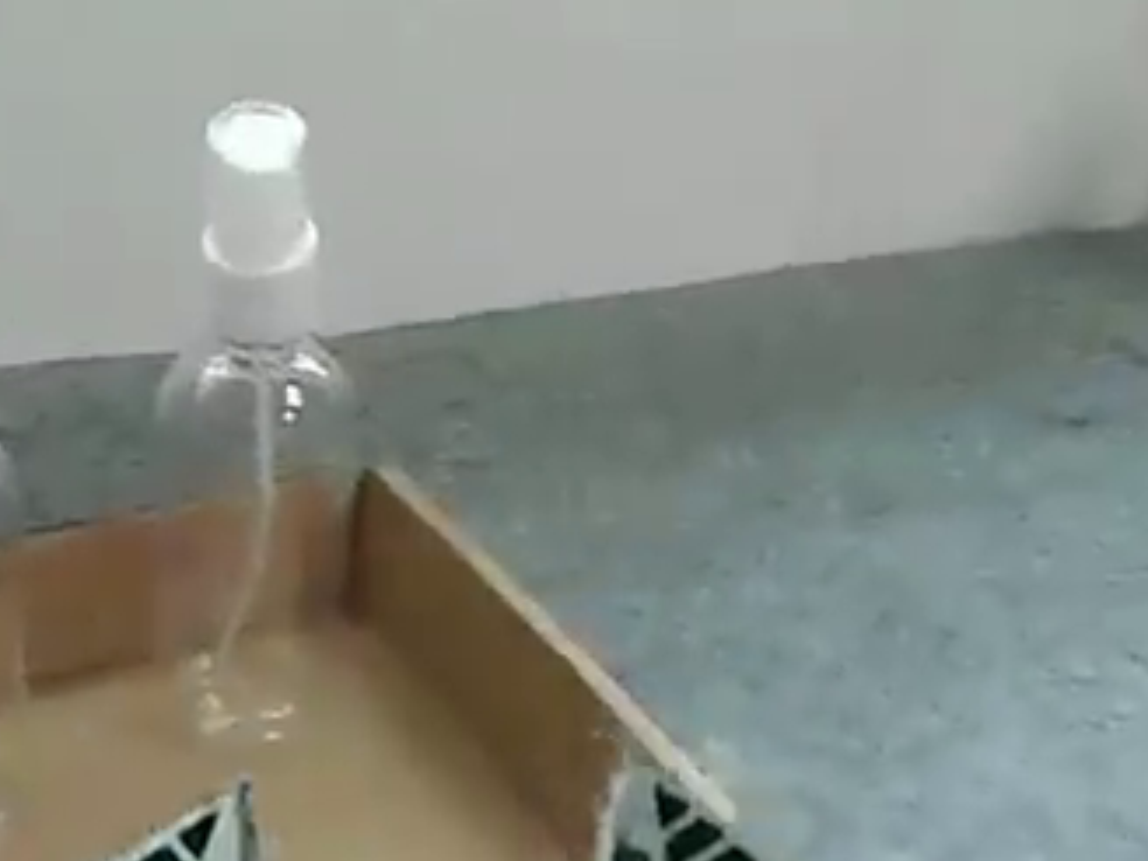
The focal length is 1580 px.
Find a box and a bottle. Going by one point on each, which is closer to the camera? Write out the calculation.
Box: pixel (432, 806), depth ≈ 34.9 cm
Bottle: pixel (253, 407), depth ≈ 31.5 cm
Comparison: 31.5 < 34.9
Closer to the camera: bottle
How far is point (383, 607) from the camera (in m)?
0.394
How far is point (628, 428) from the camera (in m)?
0.498
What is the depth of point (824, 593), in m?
0.429
